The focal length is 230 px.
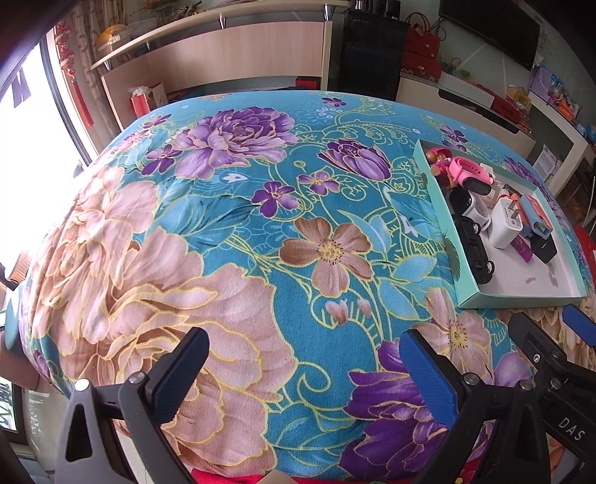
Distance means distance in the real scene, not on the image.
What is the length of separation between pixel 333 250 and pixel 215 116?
1.127 feet

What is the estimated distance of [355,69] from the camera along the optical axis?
89.6cm

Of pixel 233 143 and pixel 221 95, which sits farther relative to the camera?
pixel 221 95

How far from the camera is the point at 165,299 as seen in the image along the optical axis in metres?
0.165

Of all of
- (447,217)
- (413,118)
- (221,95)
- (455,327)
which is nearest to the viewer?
(455,327)

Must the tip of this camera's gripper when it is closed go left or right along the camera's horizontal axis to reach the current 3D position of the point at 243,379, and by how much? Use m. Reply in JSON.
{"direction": "left", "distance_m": 0.040}

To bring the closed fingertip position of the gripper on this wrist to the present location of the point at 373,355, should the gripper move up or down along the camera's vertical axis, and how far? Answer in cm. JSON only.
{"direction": "down", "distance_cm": 3.1}

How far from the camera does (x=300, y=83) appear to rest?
1144 millimetres

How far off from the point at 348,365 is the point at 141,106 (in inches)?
61.31

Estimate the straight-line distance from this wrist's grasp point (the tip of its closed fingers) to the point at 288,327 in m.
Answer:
0.031

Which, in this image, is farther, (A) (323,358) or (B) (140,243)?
(B) (140,243)

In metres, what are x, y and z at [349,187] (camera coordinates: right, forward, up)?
(0.051, 0.232, 0.080)

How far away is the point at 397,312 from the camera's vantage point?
0.162 metres

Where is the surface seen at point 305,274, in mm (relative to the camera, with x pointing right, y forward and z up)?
(2, 178, -10)

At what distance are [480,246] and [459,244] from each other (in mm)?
34

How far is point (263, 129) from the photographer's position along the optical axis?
29.8cm

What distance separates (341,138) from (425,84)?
125.6 cm

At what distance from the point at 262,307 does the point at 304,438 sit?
100 millimetres

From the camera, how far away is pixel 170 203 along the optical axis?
216mm

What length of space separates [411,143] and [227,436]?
417 millimetres

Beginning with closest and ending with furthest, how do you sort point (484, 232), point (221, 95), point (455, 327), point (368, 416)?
point (368, 416), point (455, 327), point (484, 232), point (221, 95)

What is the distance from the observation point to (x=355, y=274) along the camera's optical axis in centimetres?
17.8

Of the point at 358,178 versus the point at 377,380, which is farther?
the point at 358,178

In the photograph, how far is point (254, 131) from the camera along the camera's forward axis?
0.295 m

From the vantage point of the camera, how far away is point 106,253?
0.185m

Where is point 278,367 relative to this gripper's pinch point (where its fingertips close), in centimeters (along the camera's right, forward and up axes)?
(-1.6, 1.3, -3.6)

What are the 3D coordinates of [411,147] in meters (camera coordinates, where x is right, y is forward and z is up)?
(0.167, 0.290, 0.175)
